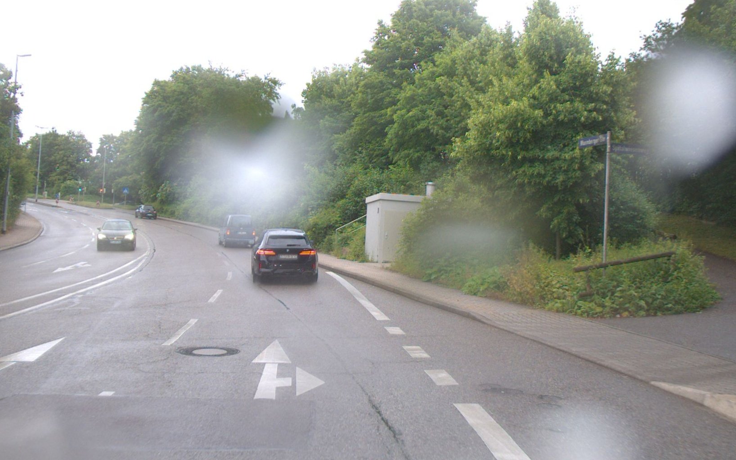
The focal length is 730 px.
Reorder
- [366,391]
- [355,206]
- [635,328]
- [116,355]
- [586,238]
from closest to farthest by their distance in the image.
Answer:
[366,391] < [116,355] < [635,328] < [586,238] < [355,206]

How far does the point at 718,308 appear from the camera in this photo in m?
14.6

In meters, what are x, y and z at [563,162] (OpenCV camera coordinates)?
(4.76, -1.57, 17.78)

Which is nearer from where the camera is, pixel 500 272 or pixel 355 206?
pixel 500 272

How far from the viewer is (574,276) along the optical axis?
52.6 feet

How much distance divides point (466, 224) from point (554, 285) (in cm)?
1026

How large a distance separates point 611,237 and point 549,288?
2.72m

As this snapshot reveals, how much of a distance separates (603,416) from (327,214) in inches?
1316

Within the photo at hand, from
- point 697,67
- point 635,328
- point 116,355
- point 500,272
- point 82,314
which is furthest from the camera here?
point 697,67

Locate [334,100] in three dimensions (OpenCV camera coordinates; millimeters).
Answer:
(-2595, -9477, 56245)

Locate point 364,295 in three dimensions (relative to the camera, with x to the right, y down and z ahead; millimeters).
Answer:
(-90, 1513, 17845)

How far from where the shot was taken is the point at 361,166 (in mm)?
44360

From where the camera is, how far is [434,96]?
40751 millimetres

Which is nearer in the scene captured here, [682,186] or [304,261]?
[304,261]

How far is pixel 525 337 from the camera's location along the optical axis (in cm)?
1130

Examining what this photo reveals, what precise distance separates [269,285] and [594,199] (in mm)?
9025

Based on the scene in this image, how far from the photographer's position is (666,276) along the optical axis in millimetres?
15156

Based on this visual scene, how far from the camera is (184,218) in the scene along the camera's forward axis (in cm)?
7887

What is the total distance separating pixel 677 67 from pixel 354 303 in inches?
612

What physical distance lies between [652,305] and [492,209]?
6109 mm

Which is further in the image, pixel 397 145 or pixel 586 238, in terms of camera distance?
pixel 397 145

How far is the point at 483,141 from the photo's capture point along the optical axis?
62.9 feet

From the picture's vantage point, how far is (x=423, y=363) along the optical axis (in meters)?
9.08
